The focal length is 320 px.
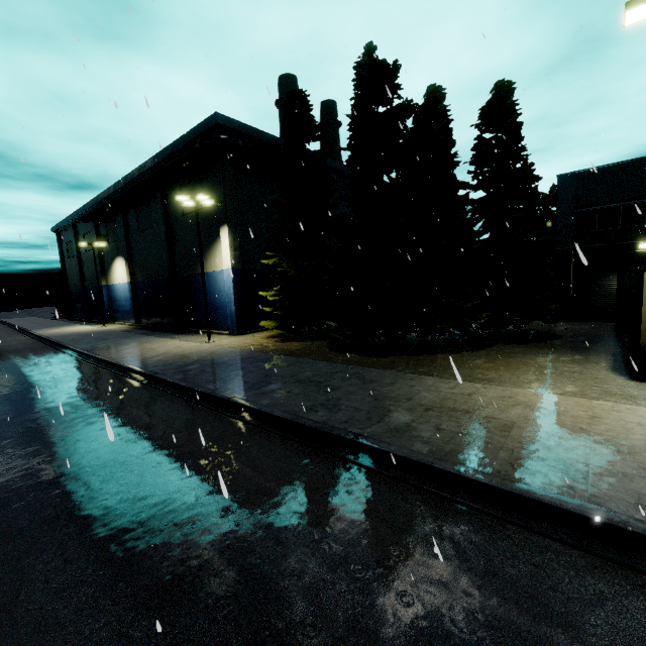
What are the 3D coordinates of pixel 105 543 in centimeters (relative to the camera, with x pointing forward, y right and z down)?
(491, -330, 335)

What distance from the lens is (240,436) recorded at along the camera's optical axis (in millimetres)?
8211

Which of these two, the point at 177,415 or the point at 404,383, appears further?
the point at 404,383

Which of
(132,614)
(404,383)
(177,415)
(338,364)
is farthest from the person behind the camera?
(338,364)

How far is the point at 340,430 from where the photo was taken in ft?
24.9

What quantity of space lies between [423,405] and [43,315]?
93396 mm

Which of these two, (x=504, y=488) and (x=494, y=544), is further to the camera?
(x=504, y=488)

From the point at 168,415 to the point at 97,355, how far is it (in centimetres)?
1261

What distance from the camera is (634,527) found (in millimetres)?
4266

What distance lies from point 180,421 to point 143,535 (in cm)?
461

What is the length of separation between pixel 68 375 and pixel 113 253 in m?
31.2

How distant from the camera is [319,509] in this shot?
538 cm

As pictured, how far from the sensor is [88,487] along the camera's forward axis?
6402mm

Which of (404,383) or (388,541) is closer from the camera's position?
(388,541)

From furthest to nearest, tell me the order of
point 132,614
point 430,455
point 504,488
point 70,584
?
point 430,455 → point 504,488 → point 70,584 → point 132,614

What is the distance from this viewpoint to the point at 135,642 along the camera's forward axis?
11.4ft

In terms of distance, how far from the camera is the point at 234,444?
7.80 m

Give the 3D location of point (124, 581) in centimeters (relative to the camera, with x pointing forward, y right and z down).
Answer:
(423, -260, 339)

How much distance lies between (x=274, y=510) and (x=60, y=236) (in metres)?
69.8

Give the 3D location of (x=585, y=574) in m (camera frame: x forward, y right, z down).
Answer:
(3.95, 3.22, 3.08)

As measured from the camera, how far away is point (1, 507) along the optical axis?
5.93 metres

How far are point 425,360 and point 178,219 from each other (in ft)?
85.3

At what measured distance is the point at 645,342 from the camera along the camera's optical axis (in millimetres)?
9836
